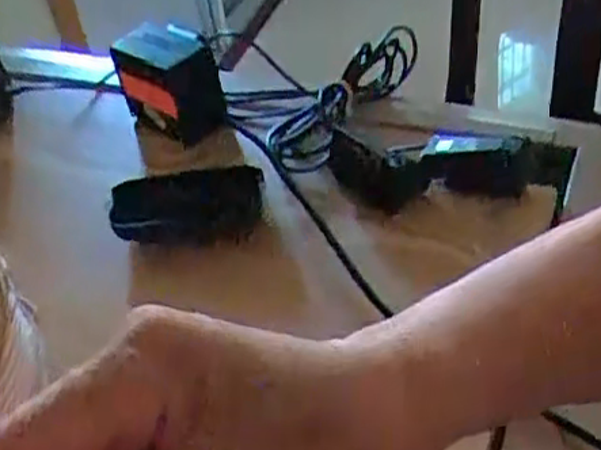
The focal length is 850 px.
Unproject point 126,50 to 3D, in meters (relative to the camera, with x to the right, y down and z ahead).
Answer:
(-0.138, -0.139, 0.677)

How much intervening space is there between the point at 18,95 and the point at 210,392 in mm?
590

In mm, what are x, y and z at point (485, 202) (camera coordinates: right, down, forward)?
(128, -15, 586)

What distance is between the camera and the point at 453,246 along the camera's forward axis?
1.879 feet

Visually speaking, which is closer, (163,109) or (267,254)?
(267,254)

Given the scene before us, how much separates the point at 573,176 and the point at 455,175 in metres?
0.090

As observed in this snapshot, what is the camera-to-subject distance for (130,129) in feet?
2.402

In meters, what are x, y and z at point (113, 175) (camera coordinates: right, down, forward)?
(-0.157, -0.042, 0.711)

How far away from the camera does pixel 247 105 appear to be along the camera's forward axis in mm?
687

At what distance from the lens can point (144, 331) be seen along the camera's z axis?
212mm

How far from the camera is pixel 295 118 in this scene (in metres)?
0.675

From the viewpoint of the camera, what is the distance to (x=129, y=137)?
728mm

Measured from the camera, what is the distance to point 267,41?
5.631 ft

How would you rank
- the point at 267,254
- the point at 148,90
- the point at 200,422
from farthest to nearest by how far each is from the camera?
the point at 148,90, the point at 267,254, the point at 200,422

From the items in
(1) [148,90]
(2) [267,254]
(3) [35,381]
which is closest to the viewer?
(3) [35,381]

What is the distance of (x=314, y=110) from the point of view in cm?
67.0

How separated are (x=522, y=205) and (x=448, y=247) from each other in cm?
6.5

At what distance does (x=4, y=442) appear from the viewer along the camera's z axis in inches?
8.24

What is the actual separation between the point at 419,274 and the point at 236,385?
35.4 cm

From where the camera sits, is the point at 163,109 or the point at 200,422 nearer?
the point at 200,422

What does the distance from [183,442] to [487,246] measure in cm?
40.0

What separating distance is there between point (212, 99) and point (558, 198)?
277 millimetres

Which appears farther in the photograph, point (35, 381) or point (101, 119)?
point (101, 119)
